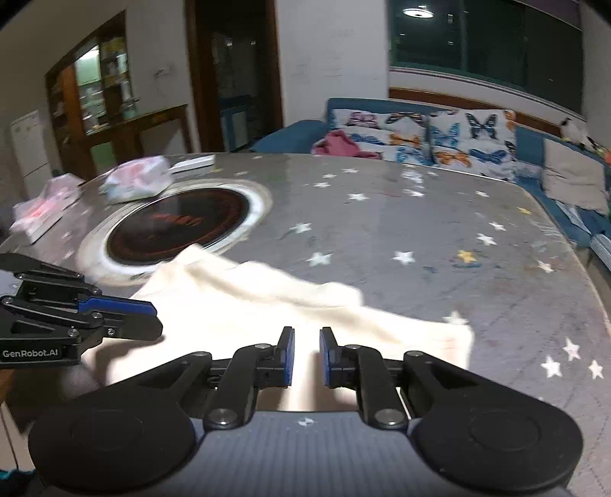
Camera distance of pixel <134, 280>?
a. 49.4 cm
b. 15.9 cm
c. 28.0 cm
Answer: c. 28.0 cm
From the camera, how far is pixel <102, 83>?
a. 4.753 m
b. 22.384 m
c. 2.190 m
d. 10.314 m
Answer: c. 2.190 m
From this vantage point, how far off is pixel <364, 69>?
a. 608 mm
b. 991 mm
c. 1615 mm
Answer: c. 1615 mm
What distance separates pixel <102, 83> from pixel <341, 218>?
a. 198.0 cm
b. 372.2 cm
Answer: b. 372.2 cm
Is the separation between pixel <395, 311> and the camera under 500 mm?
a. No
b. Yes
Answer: b. Yes
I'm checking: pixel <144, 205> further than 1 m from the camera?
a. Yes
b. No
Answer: b. No
